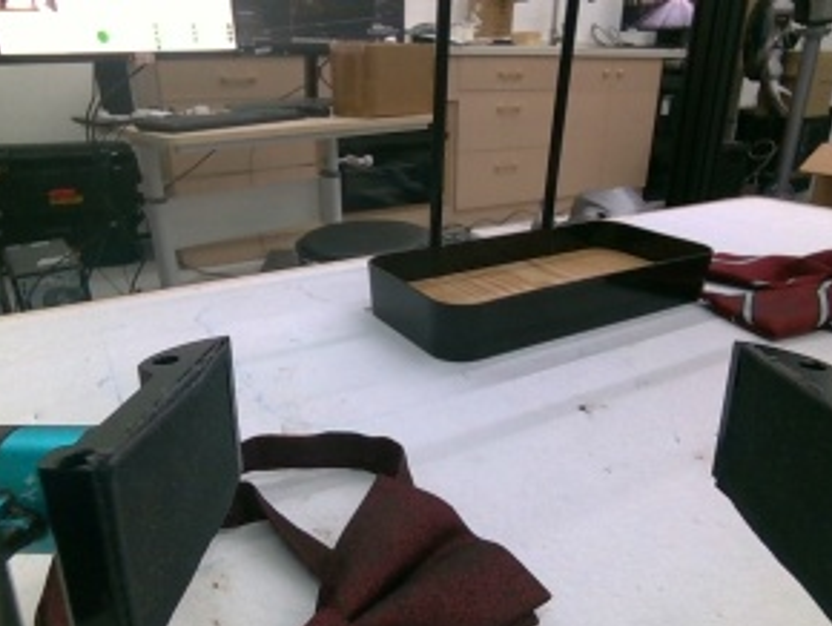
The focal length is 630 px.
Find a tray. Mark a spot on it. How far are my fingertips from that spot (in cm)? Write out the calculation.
Where the fingertips would meet: at (469, 385), depth ≈ 11.4 cm
Tray: at (552, 302), depth ≈ 32.0 cm
Forward = object depth − fingertip depth = 32.0 − 11.4 = 20.6 cm
Right of the fingertips ≈ 6.0 cm
Down from the fingertips ≈ -2.9 cm
Distance = √(forward² + right² + down²) = √(20.6² + 6.0² + (-2.9)²) = 21.7 cm
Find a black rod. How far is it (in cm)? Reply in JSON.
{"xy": [566, 84], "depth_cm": 40.3}
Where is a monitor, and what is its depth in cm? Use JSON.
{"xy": [30, 30], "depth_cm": 133.6}
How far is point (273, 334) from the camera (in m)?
0.339
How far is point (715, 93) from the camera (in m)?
1.757
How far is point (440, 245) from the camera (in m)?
0.388
